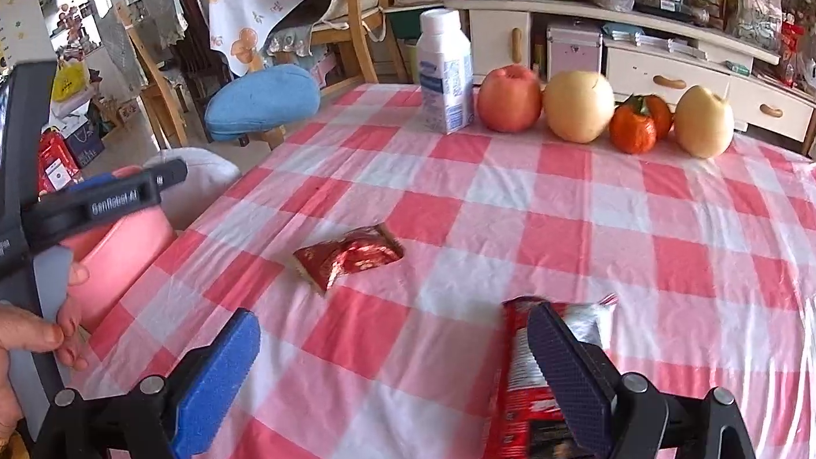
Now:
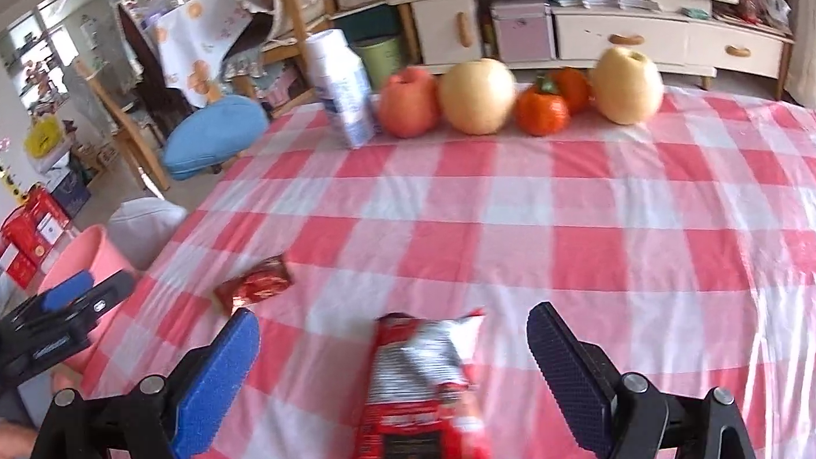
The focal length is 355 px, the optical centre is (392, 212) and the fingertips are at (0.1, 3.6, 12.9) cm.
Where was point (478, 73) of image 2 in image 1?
[587, 82]
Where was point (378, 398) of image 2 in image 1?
[525, 382]
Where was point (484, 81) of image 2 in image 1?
[591, 91]
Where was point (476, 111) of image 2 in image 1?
[580, 119]
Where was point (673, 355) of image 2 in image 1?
[750, 358]
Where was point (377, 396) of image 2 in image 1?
[523, 381]
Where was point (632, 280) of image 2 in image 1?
[718, 290]
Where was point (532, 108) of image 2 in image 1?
[628, 126]
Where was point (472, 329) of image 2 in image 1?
[609, 317]
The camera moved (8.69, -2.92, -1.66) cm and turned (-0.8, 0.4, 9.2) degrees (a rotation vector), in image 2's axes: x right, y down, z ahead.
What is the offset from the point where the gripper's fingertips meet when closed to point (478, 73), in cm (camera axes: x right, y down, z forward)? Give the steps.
In image 1: (587, 82)
Lens distortion: too large to triangulate
Depth by eye ≈ 31.1 cm
Right of the camera ≈ 8.1 cm
Down from the camera ≈ -13.2 cm
From the fingertips = (right, down, depth) − fingertips = (8.1, -13.2, 31.1) − (0.1, 3.6, 12.9) = (8.0, -16.8, 18.2) cm
Between the fingers? no
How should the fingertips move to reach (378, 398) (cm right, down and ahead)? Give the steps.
In image 1: (525, 382)
Lens distortion: too large to triangulate
Depth by eye ≈ 17.5 cm
Right of the camera ≈ -0.8 cm
Down from the camera ≈ 10.2 cm
From the fingertips = (right, down, depth) − fingertips = (-0.8, 10.2, 17.5) − (0.1, 3.6, 12.9) = (-0.9, 6.6, 4.6) cm
Between the fingers? no
